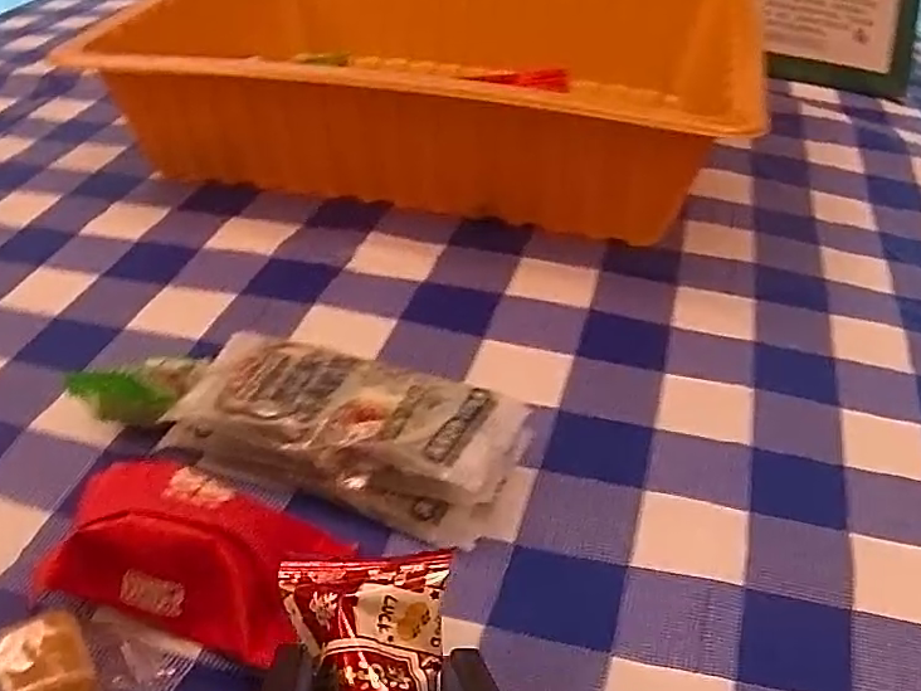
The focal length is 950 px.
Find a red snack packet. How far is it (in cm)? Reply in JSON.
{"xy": [165, 543], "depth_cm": 19.2}
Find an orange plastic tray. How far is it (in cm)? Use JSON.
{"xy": [662, 48], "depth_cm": 43.3}
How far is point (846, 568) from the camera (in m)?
0.211
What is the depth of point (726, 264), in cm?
32.5
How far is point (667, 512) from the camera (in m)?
0.229
